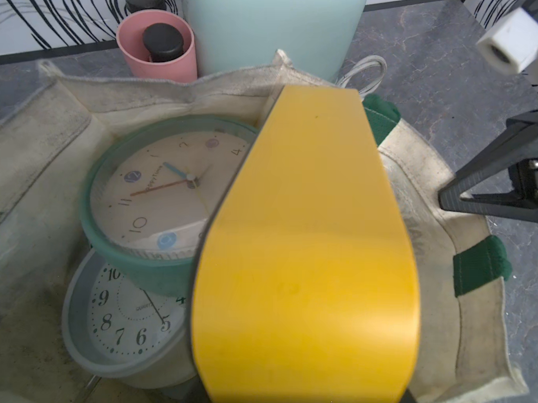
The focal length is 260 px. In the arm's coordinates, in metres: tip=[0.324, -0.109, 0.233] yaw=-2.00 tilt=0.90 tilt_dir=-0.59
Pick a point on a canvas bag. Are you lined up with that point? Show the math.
Canvas bag: at (5, 239)
Spot straight below the gripper: (299, 342)
Gap right in the picture ≈ -0.137 m
Gap up in the picture ≈ 0.041 m
Picture right, in the arm's axes = (cos(yaw), sin(yaw)) = (cos(-2.00), sin(-2.00)) = (-0.416, -0.909)
Picture up, in the arm's axes = (-sin(yaw), cos(yaw)) = (0.909, -0.416)
Move = gap right × picture right + gap up × picture up = -0.137 × (-0.416, -0.909) + 0.041 × (0.909, -0.416) = (0.094, 0.107) m
Target = tip + move = (0.324, -0.109) + (0.094, 0.107) = (0.418, -0.002) m
Length of the move = √(0.094² + 0.107²) = 0.142 m
Lined up (within 0.02 m)? 0.142 ≥ 0.02, so no
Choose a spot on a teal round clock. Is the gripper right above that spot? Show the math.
Teal round clock: at (157, 182)
Spot straight below the gripper: (299, 342)
Gap right in the picture ≈ -0.076 m
Gap up in the picture ≈ 0.077 m
Picture right, in the arm's axes = (cos(yaw), sin(yaw)) = (cos(-2.00), sin(-2.00)) = (-0.416, -0.909)
Picture up, in the arm's axes = (-sin(yaw), cos(yaw)) = (0.909, -0.416)
Move = gap right × picture right + gap up × picture up = -0.076 × (-0.416, -0.909) + 0.077 × (0.909, -0.416) = (0.102, 0.037) m
Target = tip + move = (0.324, -0.109) + (0.102, 0.037) = (0.426, -0.072) m
Length of the move = √(0.102² + 0.037²) = 0.109 m
Lined up (within 0.02 m)? 0.109 ≥ 0.02, so no
